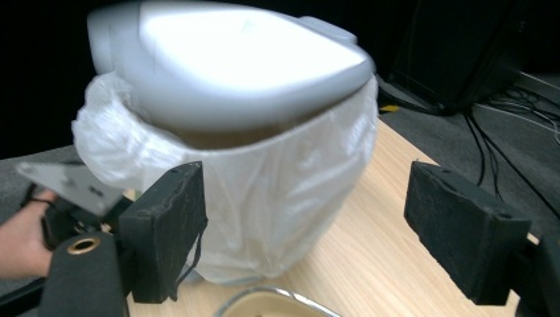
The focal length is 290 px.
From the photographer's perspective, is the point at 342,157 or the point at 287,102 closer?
the point at 287,102

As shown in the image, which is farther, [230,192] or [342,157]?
[342,157]

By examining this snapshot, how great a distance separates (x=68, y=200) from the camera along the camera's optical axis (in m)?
0.264

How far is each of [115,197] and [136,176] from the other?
0.104 m

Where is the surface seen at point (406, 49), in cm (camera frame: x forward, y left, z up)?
(155.8, -69.0, 59.3)

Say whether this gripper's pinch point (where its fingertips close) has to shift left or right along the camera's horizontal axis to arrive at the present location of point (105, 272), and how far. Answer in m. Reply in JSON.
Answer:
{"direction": "left", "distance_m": 0.041}

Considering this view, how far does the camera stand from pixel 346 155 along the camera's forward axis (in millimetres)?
232

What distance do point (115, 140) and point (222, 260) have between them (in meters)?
0.136

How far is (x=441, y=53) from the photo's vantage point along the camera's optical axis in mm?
1433

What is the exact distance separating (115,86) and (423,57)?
1637 mm

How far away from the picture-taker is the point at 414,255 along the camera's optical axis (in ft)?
1.263

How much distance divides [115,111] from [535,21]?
1800 mm

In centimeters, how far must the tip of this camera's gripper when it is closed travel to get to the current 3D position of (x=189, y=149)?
9.2

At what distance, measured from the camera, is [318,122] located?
20.2cm

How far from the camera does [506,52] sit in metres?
1.374

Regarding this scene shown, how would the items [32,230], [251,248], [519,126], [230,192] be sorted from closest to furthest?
[230,192] → [251,248] → [32,230] → [519,126]

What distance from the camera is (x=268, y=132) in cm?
19.9

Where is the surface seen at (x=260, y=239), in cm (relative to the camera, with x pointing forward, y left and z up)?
(23.3, 1.5, -6.6)

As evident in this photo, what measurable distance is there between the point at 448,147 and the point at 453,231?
1586 mm

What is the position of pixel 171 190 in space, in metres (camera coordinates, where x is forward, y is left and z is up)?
(0.076, 0.029, -0.009)

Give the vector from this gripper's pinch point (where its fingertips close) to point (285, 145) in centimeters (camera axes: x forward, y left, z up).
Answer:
(7.9, 0.5, 1.5)

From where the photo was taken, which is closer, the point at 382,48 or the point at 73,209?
the point at 73,209

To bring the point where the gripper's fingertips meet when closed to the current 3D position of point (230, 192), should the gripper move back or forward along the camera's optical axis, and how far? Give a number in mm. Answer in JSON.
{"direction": "forward", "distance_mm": 80}

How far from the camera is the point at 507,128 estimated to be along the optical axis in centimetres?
156.4

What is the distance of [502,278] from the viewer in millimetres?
67

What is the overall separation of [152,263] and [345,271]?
1.127 ft

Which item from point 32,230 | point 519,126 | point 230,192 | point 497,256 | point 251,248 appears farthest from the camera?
point 519,126
